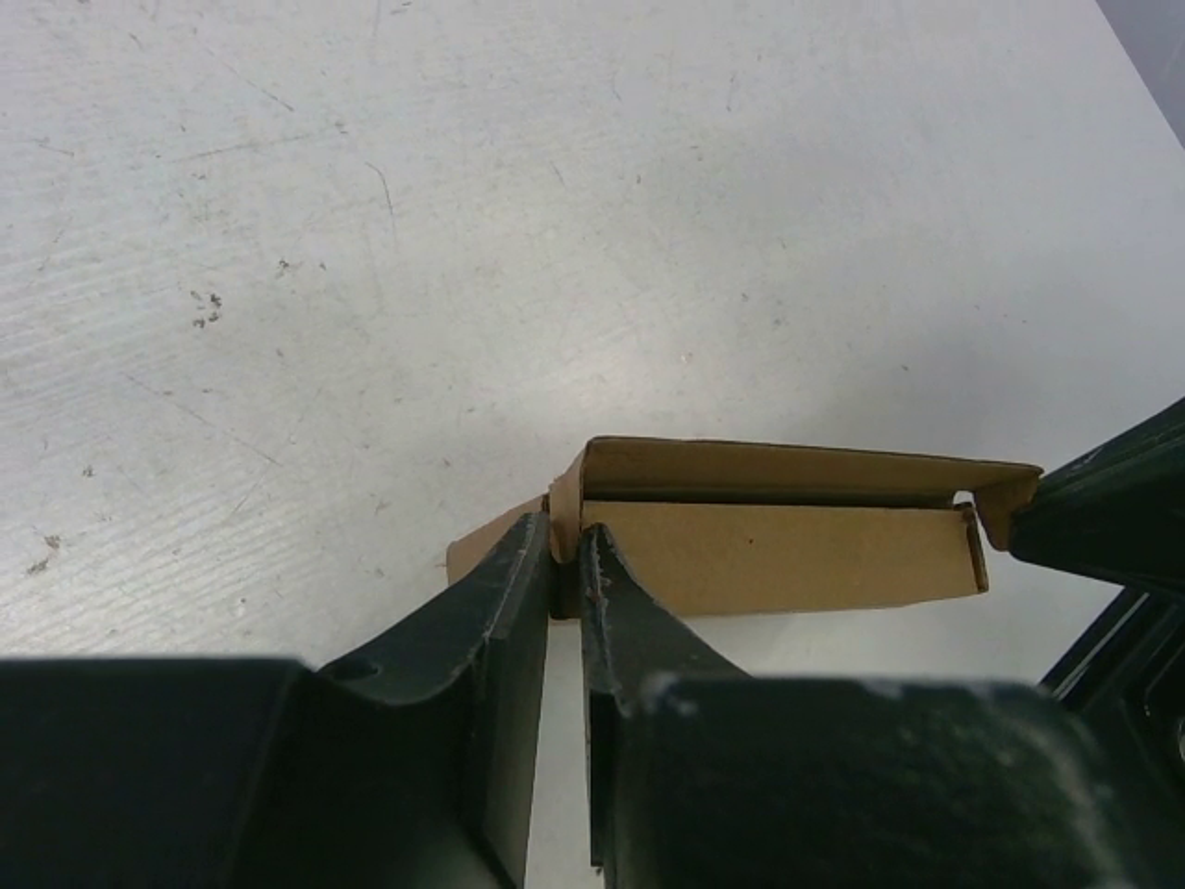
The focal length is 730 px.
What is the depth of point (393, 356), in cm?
23.0
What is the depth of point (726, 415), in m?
0.28
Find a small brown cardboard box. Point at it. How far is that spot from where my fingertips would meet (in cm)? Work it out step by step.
Where the fingertips would meet: pixel (564, 536), depth ≈ 14.9 cm
Small brown cardboard box: pixel (726, 526), depth ≈ 16.7 cm
Ahead = object depth - fingertip depth = 16.7 - 14.9 = 1.8 cm
Right of the fingertips ≈ 3.7 cm
Down from the fingertips ≈ 0.0 cm
Distance = sqrt(ahead^2 + right^2 + down^2) = sqrt(1.8^2 + 3.7^2 + 0.0^2) = 4.1 cm
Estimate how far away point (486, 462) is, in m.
0.23
